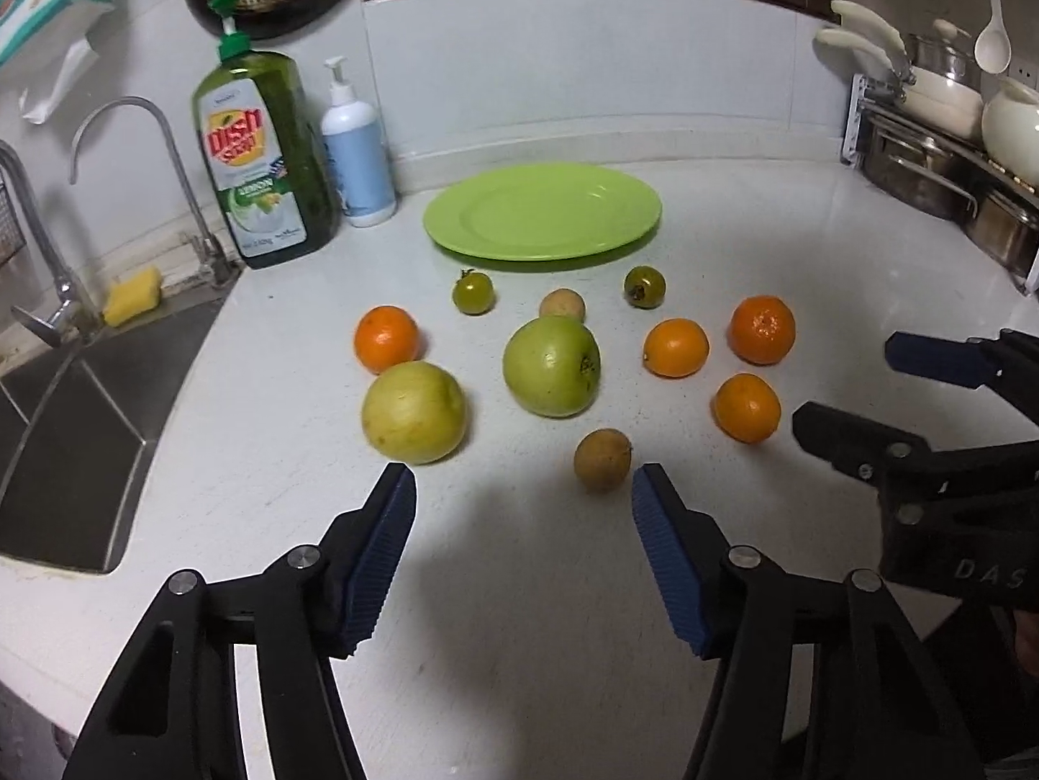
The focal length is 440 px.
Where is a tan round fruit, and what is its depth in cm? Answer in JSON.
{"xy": [601, 462], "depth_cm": 18.2}
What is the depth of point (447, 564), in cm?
17.3
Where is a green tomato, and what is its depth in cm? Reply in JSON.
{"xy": [474, 296], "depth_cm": 28.8}
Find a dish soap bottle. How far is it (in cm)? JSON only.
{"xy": [258, 140], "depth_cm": 31.6}
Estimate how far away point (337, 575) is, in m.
0.071
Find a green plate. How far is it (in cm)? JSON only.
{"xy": [526, 212], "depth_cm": 41.2}
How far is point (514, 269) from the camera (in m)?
0.342
